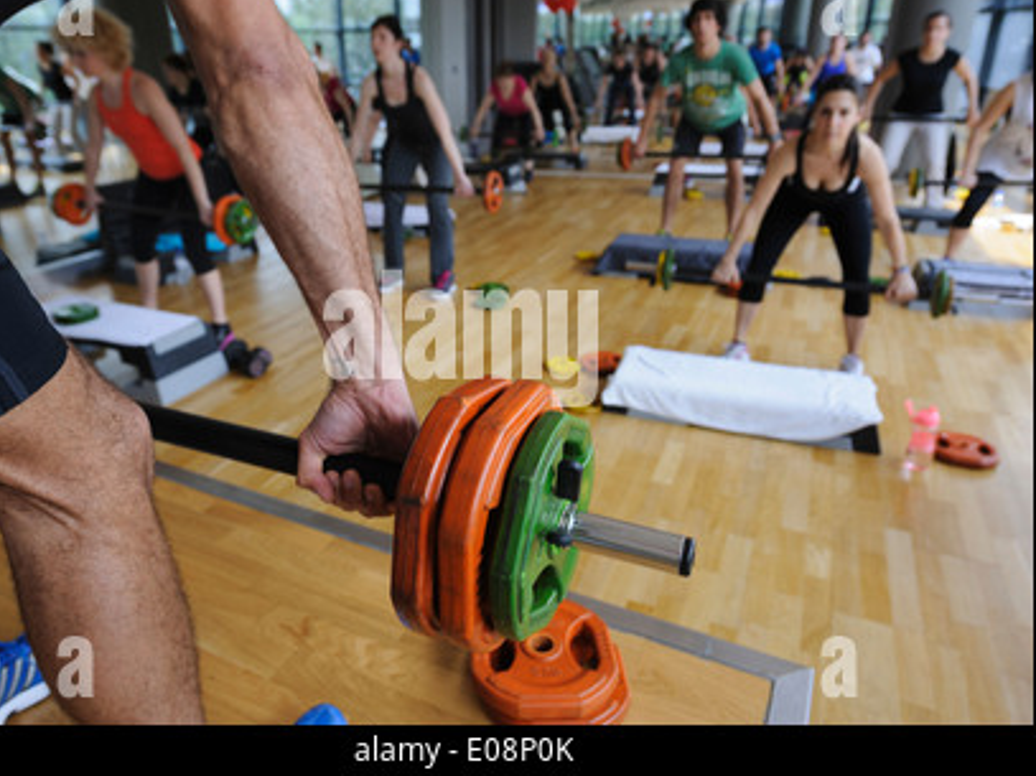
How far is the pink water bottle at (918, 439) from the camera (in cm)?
188.1
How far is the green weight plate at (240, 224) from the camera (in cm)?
250.6
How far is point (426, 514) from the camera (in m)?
0.556
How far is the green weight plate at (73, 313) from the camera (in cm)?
229.3
